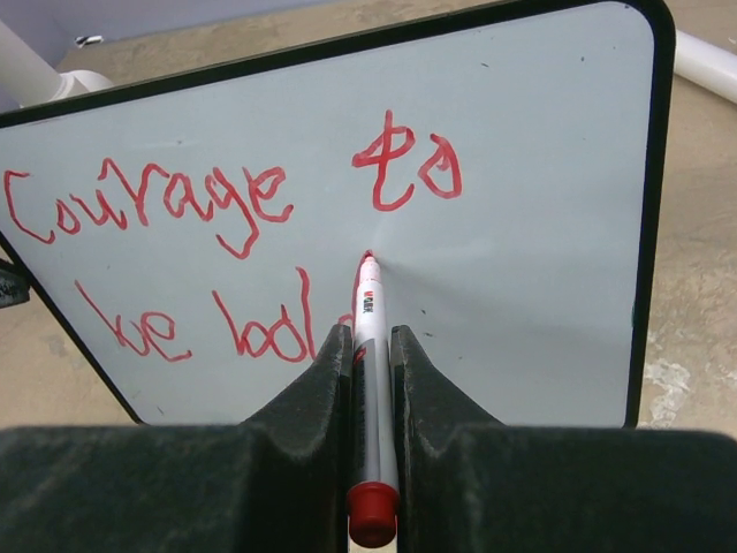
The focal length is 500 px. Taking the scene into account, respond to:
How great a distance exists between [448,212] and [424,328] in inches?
2.32

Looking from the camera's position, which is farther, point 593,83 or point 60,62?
point 60,62

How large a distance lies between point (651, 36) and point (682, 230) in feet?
0.708

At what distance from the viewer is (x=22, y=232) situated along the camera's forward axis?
0.816ft

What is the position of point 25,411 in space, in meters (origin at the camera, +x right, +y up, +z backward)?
(-0.283, -0.112, -0.413)

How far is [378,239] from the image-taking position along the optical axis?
199 mm

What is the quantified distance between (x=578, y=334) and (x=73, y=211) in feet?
0.753

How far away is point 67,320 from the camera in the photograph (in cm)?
28.1

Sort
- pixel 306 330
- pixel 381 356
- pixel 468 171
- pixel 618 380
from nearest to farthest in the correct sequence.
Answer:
pixel 381 356, pixel 468 171, pixel 618 380, pixel 306 330

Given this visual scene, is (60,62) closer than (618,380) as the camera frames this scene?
No

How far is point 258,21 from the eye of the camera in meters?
0.614

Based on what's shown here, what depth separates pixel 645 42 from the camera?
13.9 cm

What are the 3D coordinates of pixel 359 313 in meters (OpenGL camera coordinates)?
(-0.003, -0.012, -0.157)

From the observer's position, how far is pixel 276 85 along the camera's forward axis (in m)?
0.173

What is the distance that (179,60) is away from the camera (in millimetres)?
629

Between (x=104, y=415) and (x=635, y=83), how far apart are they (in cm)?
40.6

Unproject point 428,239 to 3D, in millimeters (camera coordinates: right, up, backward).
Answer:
(23, 14, -193)

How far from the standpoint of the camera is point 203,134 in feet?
0.629

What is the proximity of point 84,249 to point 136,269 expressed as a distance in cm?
2.7

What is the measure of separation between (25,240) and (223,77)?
15.1cm

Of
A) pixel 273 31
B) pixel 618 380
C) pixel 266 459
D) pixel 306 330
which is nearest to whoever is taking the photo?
pixel 266 459

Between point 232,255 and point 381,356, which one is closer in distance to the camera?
point 381,356

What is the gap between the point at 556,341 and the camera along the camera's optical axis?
0.205 metres
